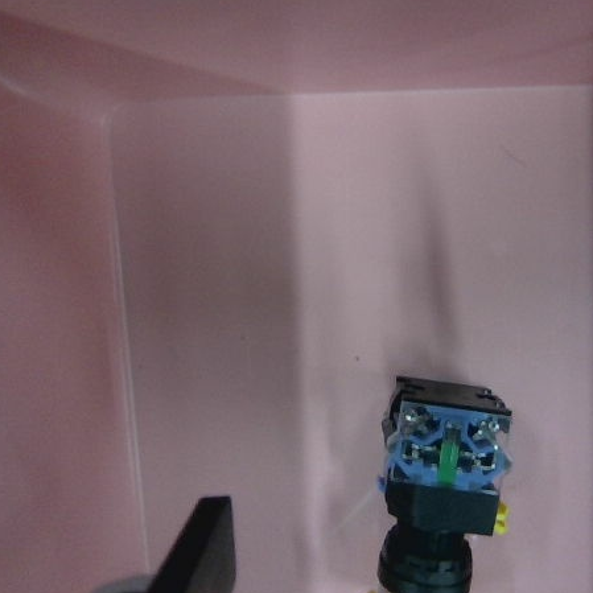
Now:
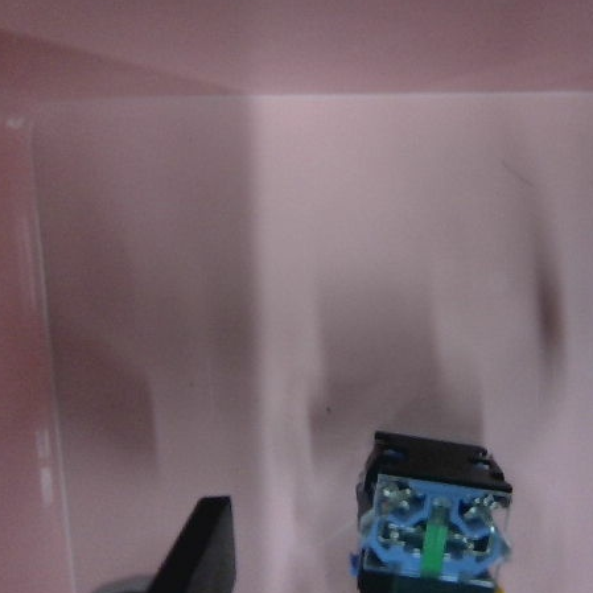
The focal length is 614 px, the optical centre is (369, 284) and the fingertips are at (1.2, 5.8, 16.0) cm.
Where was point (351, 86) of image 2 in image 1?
[375, 85]
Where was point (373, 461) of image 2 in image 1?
[395, 397]
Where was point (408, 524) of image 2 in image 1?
[426, 444]
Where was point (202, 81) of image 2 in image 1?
[251, 83]
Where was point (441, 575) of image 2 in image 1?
[454, 485]
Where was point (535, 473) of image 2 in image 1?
[532, 411]
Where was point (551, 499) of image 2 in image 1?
[546, 433]
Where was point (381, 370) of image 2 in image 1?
[400, 325]
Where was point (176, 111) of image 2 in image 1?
[229, 109]
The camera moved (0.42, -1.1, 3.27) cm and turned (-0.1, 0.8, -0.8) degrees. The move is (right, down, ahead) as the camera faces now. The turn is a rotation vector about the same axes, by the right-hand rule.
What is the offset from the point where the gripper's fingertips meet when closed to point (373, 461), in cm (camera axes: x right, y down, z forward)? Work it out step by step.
Match in image 1: (395, 397)
Lens distortion: small
Without the rotation = (395, 397) rotated by (0.1, -0.8, 0.8) degrees = (385, 396)
Parallax in y = 396 − 461 = -65 px
Pixels from centre = 396 − 284 = 112 px
Depth = (focal length × move down − pixels from centre × move ahead) ÷ parallax = (614 × (-1.1) − 112 × 3.27) ÷ (-65) = (-675.4 − 366.24) ÷ (-65) = -1041.64 ÷ (-65) = 16.0 cm
Right of the camera = (x − centre x) × depth ÷ focal length = (373 − 369) × 16.0 ÷ 614 = 0.1 cm
Down from the camera = (y − centre y) × depth ÷ focal length = (461 − 284) × 16.0 ÷ 614 = 4.6 cm
Offset = (right, down, depth) − fingertips = (0.1, 4.6, 16.0) − (1.2, 5.8, 16.0) = (-1.1, -1.2, 0.0) cm
Is that point where the fingertips would close? maybe
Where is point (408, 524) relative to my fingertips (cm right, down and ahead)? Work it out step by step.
Match in image 1: (426, 444)
Lens distortion: small
Without the rotation = (426, 444) rotated by (0.1, -0.8, 0.8) degrees = (415, 443)
Parallax in y = 443 − 524 = -81 px
Pixels from centre = 443 − 284 = 159 px
Depth = (focal length × move down − pixels from centre × move ahead) ÷ parallax = (614 × (-1.1) − 159 × 3.27) ÷ (-81) = (-675.4 − 519.93) ÷ (-81) = -1195.33 ÷ (-81) = 14.8 cm
Right of the camera = (x − centre x) × depth ÷ focal length = (408 − 369) × 14.8 ÷ 614 = 0.9 cm
Down from the camera = (y − centre y) × depth ÷ focal length = (524 − 284) × 14.8 ÷ 614 = 5.8 cm
Offset = (right, down, depth) − fingertips = (0.9, 5.8, 14.8) − (1.2, 5.8, 16.0) = (-0.3, 0.0, -1.2) cm
Is that point where the fingertips would close? yes
